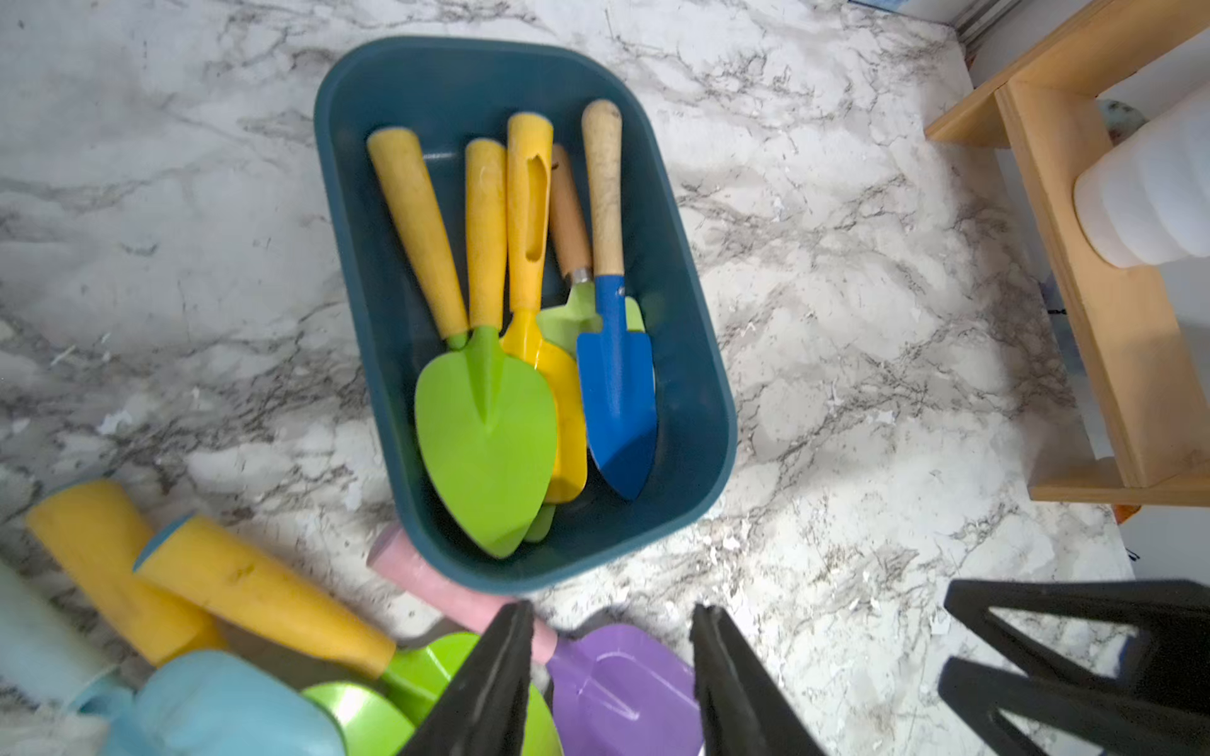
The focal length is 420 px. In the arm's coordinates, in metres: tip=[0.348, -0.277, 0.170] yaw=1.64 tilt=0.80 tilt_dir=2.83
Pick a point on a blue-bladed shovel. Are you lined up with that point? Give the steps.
Blue-bladed shovel: pixel (611, 353)
Going straight down, the gripper lands at: (530, 567)
Gap right in the picture ≈ 0.047 m
Gap up in the picture ≈ 0.105 m
Picture right, in the arm's axes = (cos(yaw), sin(yaw)) = (cos(1.64), sin(1.64)) = (-0.069, 0.998)
Picture up, in the arm's axes = (-sin(yaw), cos(yaw)) = (-0.998, -0.069)
Move = gap right × picture right + gap up × picture up = 0.047 × (-0.069, 0.998) + 0.105 × (-0.998, -0.069) = (-0.108, 0.040) m
Goal = tip + move = (0.348, -0.277) + (-0.108, 0.040) = (0.240, -0.237) m
Distance to move = √((-0.108)² + 0.040²) = 0.115 m
Lined up (within 0.02 m)? 0.115 ≥ 0.02, so no
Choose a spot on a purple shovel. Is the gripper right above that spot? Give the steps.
Purple shovel: pixel (624, 683)
Going straight down, the gripper lands at: (530, 567)
Gap right in the picture ≈ 0.064 m
Gap up in the picture ≈ -0.065 m
Picture right, in the arm's axes = (cos(yaw), sin(yaw)) = (cos(1.64), sin(1.64)) = (-0.069, 0.998)
Picture up, in the arm's axes = (-sin(yaw), cos(yaw)) = (-0.998, -0.069)
Move = gap right × picture right + gap up × picture up = 0.064 × (-0.069, 0.998) + (-0.065) × (-0.998, -0.069) = (0.060, 0.068) m
Goal = tip + move = (0.348, -0.277) + (0.060, 0.068) = (0.408, -0.209) m
Distance to move = √(0.060² + 0.068²) = 0.091 m
Lined up (within 0.02 m)? 0.091 ≥ 0.02, so no
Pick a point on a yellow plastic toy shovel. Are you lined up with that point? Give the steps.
Yellow plastic toy shovel: pixel (531, 132)
Going straight down, the gripper lands at: (530, 567)
Gap right in the picture ≈ -0.010 m
Gap up in the picture ≈ 0.208 m
Picture right, in the arm's axes = (cos(yaw), sin(yaw)) = (cos(1.64), sin(1.64)) = (-0.069, 0.998)
Picture up, in the arm's axes = (-sin(yaw), cos(yaw)) = (-0.998, -0.069)
Move = gap right × picture right + gap up × picture up = -0.010 × (-0.069, 0.998) + 0.208 × (-0.998, -0.069) = (-0.207, -0.024) m
Goal = tip + move = (0.348, -0.277) + (-0.207, -0.024) = (0.141, -0.301) m
Distance to move = √((-0.207)² + (-0.024)²) = 0.208 m
Lined up (within 0.02 m)? 0.208 ≥ 0.02, so no
